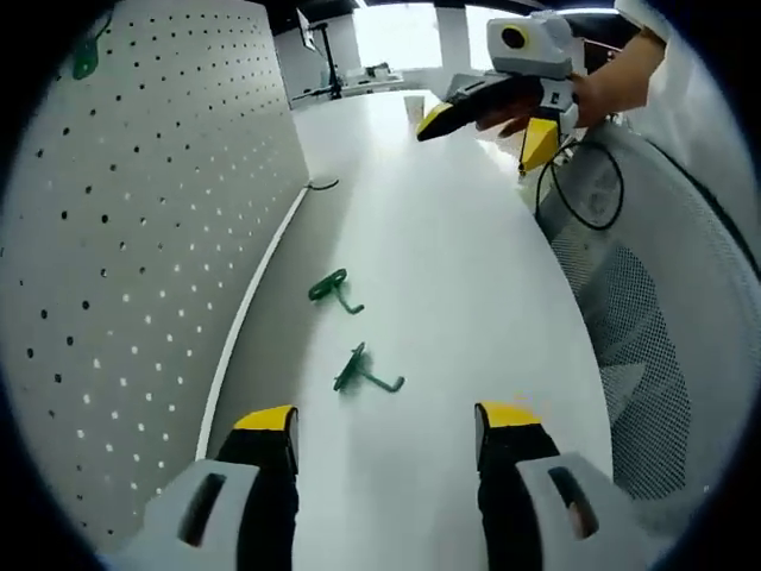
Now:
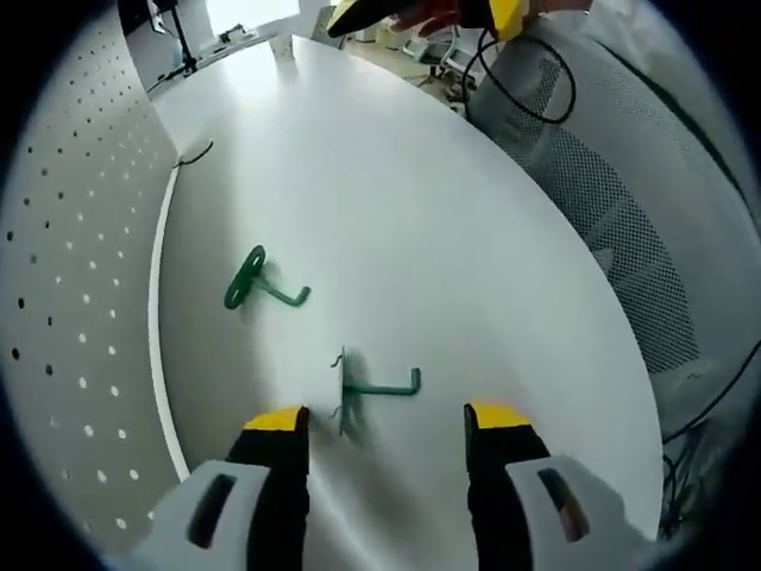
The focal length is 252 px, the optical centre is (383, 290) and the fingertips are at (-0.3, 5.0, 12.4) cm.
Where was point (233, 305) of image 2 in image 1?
[313, 297]
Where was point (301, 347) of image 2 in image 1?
[341, 337]
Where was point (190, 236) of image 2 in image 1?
[300, 243]
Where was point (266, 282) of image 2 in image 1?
[340, 293]
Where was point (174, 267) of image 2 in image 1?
[281, 260]
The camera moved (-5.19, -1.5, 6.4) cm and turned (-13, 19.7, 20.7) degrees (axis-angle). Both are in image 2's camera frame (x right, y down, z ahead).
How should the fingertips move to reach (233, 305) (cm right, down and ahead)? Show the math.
Match in image 1: (313, 297)
Lens distortion: too large to triangulate
Depth ≈ 13.7 cm
Right of the camera ≈ -9.4 cm
Down from the camera ≈ 0.9 cm
From the fingertips = (right, down, depth) − fingertips = (-9.4, 0.9, 13.7) − (-0.3, 5.0, 12.4) = (-9.1, -4.1, 1.3) cm
Between the fingers? no
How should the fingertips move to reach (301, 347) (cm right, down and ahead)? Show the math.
Match in image 1: (341, 337)
Lens distortion: too large to triangulate
Depth ≈ 13.5 cm
Right of the camera ≈ -4.7 cm
Down from the camera ≈ 3.3 cm
From the fingertips = (right, down, depth) − fingertips = (-4.7, 3.3, 13.5) − (-0.3, 5.0, 12.4) = (-4.4, -1.7, 1.1) cm
Between the fingers? maybe
